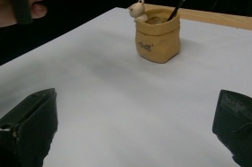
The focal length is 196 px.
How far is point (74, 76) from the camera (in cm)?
39.8
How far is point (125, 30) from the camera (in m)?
0.504
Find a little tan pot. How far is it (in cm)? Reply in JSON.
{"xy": [158, 36], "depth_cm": 32.6}
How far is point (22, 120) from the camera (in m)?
0.066
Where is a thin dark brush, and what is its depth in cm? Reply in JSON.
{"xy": [182, 0], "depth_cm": 32.3}
